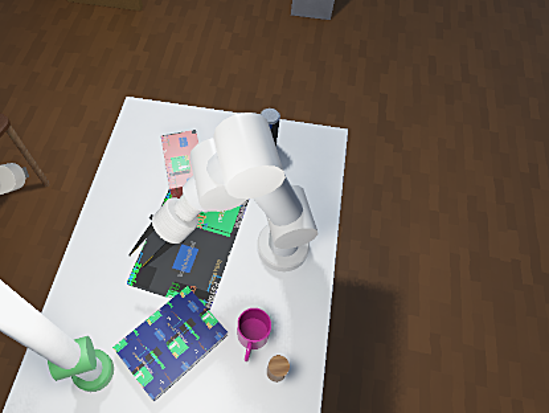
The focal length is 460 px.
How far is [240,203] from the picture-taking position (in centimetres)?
90.0

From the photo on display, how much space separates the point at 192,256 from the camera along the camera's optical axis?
1.145m

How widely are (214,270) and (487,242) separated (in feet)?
4.652

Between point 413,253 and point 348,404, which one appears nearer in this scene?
point 348,404

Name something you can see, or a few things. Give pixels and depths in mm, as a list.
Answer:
- box [179,159]: 1203 mm
- mug [253,330]: 1066 mm
- book [169,343]: 1009 mm

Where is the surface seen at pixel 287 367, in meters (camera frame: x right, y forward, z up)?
(0.026, 0.961, -0.333)

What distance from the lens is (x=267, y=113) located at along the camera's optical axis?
120.9cm

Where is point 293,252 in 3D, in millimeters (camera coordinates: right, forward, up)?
(43, 1117, -110)

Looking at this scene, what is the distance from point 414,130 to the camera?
2.347 m

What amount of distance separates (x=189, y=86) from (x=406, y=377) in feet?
5.546

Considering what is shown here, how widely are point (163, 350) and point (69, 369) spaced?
222 millimetres

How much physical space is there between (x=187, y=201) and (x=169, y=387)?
420 millimetres

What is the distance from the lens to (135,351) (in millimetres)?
995

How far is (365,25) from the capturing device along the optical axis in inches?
105.80

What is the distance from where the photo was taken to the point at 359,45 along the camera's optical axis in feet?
8.556

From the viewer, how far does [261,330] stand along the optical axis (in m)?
1.068
